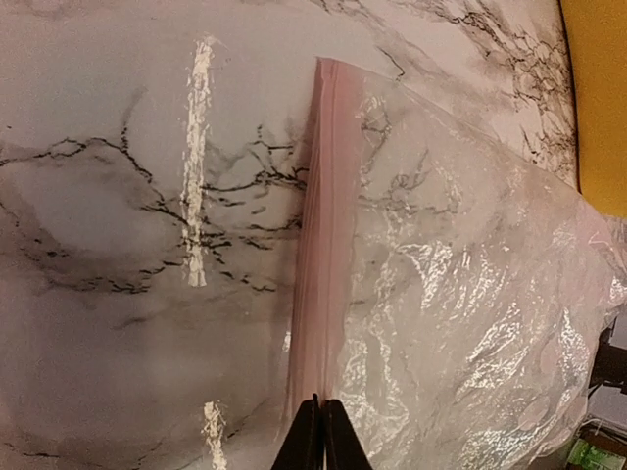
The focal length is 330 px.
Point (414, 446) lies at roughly 0.156 m from the camera.
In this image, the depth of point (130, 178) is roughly 0.080 m.
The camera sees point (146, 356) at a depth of 0.087 m.
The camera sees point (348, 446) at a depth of 0.067 m.
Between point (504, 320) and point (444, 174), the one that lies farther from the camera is point (504, 320).
